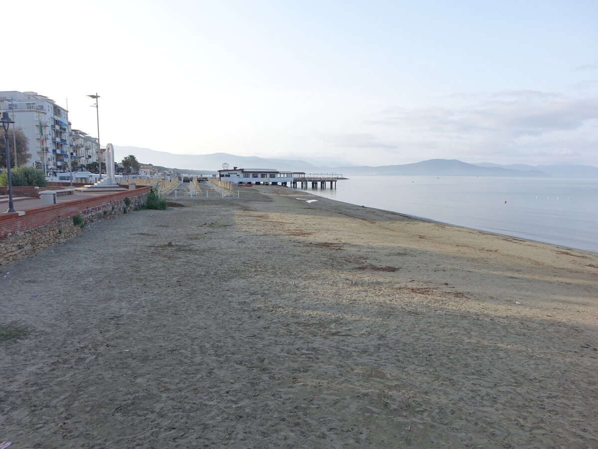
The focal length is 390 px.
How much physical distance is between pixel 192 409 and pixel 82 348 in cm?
190

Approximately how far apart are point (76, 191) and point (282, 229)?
525 inches

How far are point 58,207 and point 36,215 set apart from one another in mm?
1419

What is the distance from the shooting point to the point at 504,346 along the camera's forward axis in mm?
5066

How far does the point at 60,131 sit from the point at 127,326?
73.9 meters

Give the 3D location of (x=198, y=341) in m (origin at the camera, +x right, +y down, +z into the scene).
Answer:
(-1.25, 1.45, 4.84)

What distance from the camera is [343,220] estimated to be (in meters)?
21.8

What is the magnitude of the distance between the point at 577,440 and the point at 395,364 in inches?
67.1

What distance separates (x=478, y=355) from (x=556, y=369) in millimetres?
833

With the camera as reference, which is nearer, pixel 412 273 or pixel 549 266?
pixel 412 273

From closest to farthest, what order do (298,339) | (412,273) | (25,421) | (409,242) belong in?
(25,421) < (298,339) < (412,273) < (409,242)

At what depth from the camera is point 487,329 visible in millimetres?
5691

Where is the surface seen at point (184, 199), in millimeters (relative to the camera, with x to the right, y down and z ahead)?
(-8913, -1922, 30375)

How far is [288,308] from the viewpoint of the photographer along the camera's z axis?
6293mm

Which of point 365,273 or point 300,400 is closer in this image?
point 300,400

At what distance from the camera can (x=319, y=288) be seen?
750cm

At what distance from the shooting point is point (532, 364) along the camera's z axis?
15.0 ft

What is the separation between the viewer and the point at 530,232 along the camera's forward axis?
25.1 m

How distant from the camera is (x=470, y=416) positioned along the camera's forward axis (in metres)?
3.45

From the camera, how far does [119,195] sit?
1723cm

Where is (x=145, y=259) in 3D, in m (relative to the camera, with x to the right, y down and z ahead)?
(-3.66, 0.83, 9.30)

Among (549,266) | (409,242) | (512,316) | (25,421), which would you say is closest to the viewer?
(25,421)

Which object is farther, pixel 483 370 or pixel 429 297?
pixel 429 297
